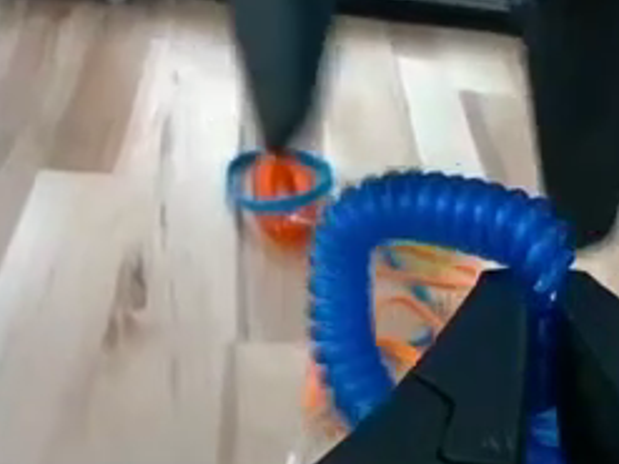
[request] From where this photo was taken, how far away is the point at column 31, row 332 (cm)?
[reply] 32.7 cm
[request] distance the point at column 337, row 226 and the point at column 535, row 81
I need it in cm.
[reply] 6.1 cm
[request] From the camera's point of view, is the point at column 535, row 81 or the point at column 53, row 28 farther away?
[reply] the point at column 53, row 28
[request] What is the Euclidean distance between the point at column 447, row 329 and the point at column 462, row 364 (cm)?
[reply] 1.0 cm
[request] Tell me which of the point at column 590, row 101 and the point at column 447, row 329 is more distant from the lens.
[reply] the point at column 590, row 101
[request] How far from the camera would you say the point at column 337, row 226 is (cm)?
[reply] 12.2 cm
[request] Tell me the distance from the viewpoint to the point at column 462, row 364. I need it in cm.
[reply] 7.7 cm
